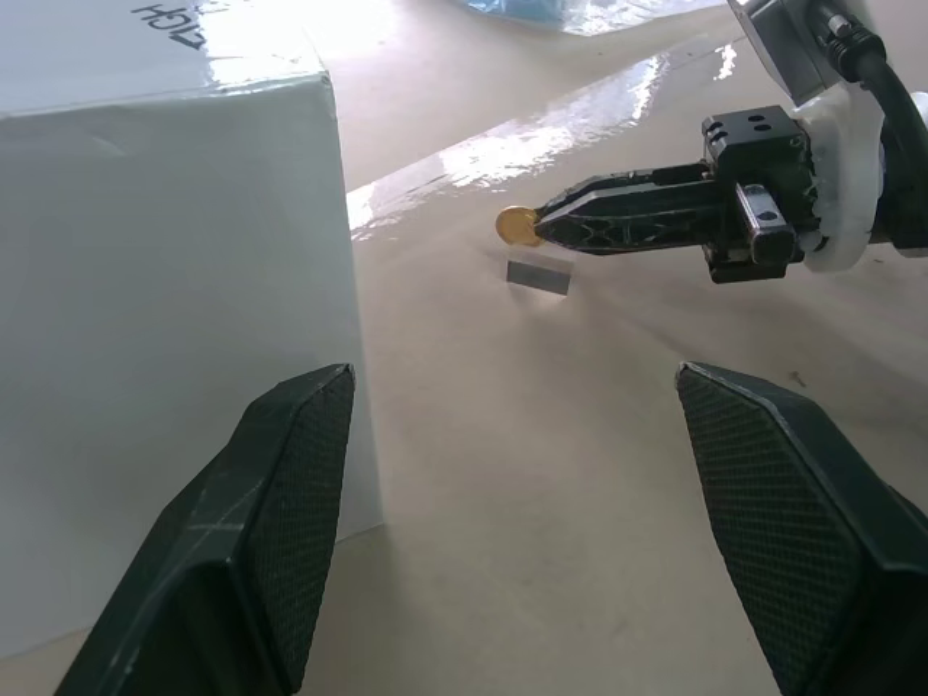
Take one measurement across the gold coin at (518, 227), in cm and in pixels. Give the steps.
Real size ≈ 1.7 cm
Endpoints: (518, 206), (518, 245)
Apparent size = 245 - 206 = 39 px
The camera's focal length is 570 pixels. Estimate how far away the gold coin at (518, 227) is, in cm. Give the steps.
Depth = focal length × real size / apparent size = 570 × 1.7 / 39 = 24.8 cm
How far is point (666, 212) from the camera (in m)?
0.207
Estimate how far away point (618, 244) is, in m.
0.215
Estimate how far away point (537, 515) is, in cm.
16.9
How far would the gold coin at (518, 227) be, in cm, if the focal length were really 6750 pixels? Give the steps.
Depth = focal length × real size / apparent size = 6750 × 1.7 / 39 = 294.2 cm
